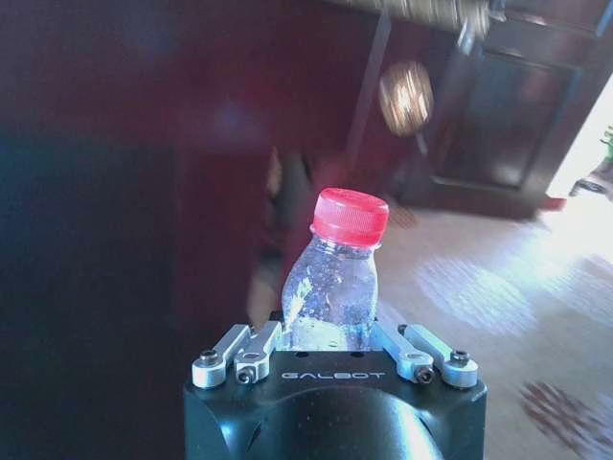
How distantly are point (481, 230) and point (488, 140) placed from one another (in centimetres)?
45.2

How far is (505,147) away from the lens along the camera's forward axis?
74.38 inches

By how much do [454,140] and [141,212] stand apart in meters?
1.59

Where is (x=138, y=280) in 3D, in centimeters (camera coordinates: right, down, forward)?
(-34.8, 10.1, 79.0)

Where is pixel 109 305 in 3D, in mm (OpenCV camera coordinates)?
(-413, 155, 795)

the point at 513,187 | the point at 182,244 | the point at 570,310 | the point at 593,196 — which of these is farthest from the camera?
the point at 593,196

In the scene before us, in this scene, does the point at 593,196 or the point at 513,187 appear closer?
the point at 513,187

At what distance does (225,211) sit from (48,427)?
0.48 m

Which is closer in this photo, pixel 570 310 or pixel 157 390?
pixel 157 390

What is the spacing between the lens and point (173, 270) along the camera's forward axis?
79.3cm

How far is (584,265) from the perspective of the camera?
178.8 centimetres

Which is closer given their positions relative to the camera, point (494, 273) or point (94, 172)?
point (94, 172)

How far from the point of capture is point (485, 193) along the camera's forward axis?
1996 millimetres

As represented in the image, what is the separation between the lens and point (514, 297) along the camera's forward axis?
1.42m

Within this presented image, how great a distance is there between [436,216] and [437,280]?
24.72 inches

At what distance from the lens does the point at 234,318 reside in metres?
0.90

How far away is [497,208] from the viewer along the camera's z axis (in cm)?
205.6

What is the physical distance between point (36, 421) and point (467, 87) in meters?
1.90

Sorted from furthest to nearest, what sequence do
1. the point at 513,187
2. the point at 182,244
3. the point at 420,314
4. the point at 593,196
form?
the point at 593,196
the point at 513,187
the point at 420,314
the point at 182,244

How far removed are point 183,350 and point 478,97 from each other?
167.9cm

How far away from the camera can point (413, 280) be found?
138.0 centimetres

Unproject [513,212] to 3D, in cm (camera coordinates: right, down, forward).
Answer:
(118.2, -11.4, 208.7)

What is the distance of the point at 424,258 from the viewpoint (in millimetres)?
1544
